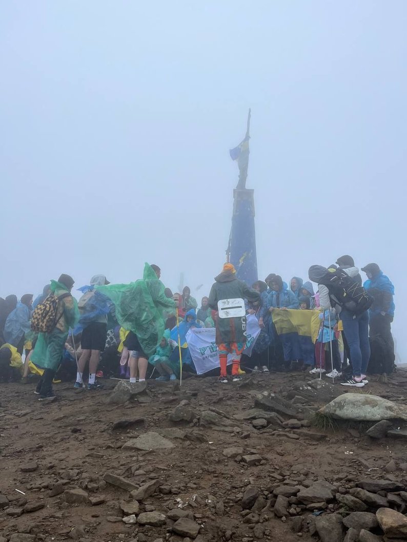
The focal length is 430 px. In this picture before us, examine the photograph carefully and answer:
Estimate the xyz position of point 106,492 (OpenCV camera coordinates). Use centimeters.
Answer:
(-67, 154, 301)

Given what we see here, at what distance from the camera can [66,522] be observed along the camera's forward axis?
2.59 meters

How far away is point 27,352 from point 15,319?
2.62ft

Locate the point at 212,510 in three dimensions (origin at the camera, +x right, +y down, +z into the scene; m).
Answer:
(0.06, 1.49, 2.69)

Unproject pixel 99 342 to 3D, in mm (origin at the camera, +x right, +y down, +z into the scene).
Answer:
(-1738, 1197, 7254)

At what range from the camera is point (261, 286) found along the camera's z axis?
9859 mm

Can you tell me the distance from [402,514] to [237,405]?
3184mm

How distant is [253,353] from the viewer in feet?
29.7

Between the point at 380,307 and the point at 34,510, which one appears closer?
the point at 34,510

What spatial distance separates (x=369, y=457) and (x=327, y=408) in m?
0.81

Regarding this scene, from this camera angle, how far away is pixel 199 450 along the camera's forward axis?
3.77 metres

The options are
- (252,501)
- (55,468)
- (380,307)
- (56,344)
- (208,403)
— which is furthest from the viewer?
(380,307)

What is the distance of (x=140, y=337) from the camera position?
22.7ft

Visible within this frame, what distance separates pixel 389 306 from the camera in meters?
8.03

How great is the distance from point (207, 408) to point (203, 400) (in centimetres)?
72

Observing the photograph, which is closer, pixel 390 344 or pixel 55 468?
pixel 55 468

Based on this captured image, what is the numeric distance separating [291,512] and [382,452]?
4.53ft

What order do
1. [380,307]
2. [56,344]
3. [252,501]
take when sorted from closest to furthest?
[252,501]
[56,344]
[380,307]

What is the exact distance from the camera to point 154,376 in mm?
8734

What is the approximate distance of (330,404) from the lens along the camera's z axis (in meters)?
4.29

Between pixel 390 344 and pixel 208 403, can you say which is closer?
pixel 208 403

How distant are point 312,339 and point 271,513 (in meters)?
5.83

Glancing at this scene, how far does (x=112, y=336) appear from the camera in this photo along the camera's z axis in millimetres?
9008
